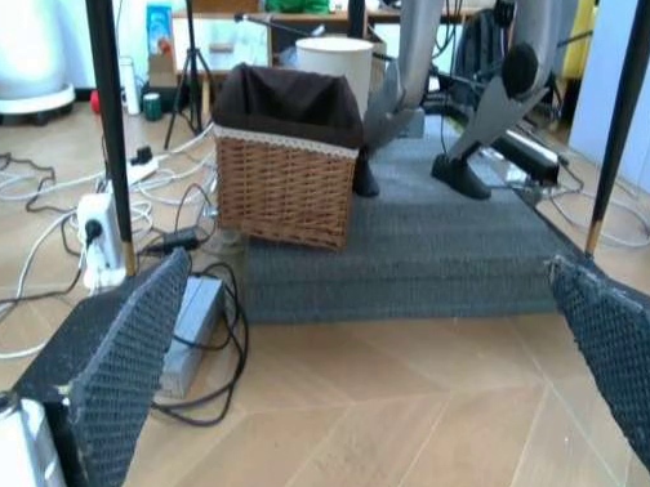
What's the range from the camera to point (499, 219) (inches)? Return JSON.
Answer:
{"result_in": 43.8}
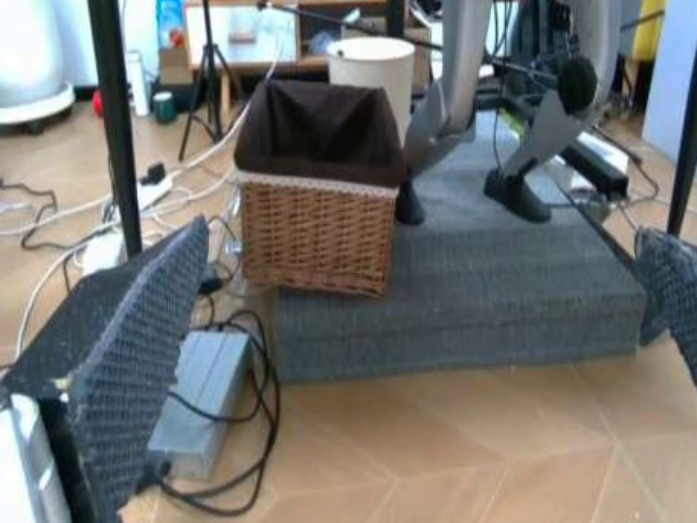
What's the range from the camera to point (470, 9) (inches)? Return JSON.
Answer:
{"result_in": 36.1}
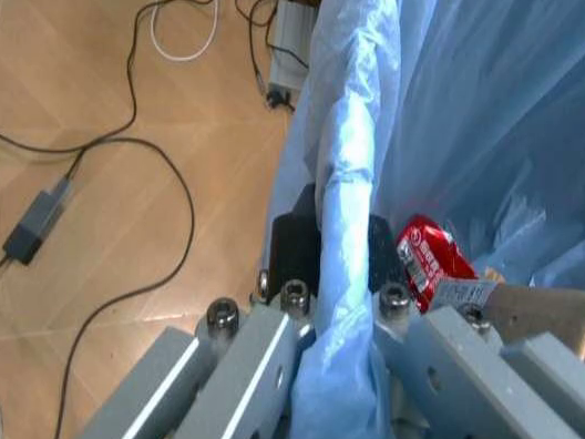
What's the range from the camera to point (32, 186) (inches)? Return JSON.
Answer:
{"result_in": 34.9}
